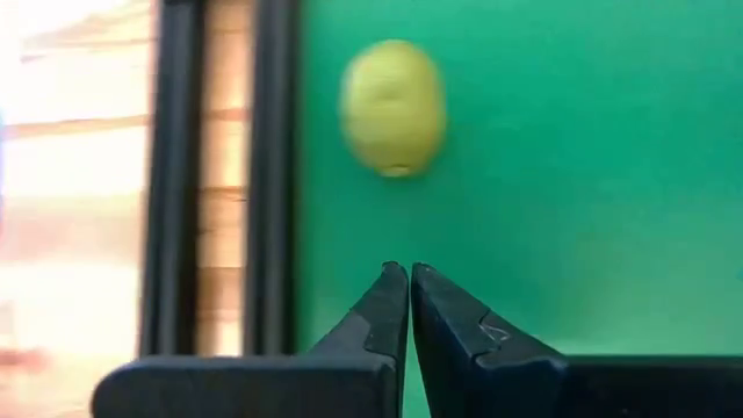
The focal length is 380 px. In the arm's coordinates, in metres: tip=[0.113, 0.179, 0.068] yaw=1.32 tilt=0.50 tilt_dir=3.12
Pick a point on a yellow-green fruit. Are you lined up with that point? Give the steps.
Yellow-green fruit: at (392, 112)
Spot straight below the gripper: (415, 272)
Offset right in the picture ≈ -0.007 m
Offset up in the picture ≈ 0.067 m
Picture right, in the arm's axes = (cos(yaw), sin(yaw)) = (cos(1.32), sin(1.32)) = (0.248, 0.969)
Picture up, in the arm's axes = (-sin(yaw), cos(yaw)) = (-0.969, 0.248)
Move = offset right × picture right + offset up × picture up = -0.007 × (0.248, 0.969) + 0.067 × (-0.969, 0.248) = (-0.067, 0.010) m
New position = tip + move = (0.113, 0.179) + (-0.067, 0.010) = (0.046, 0.189) m
Distance to move = √((-0.067)² + 0.010²) = 0.068 m
Lined up (within 0.02 m)? 0.068 ≥ 0.02, so no
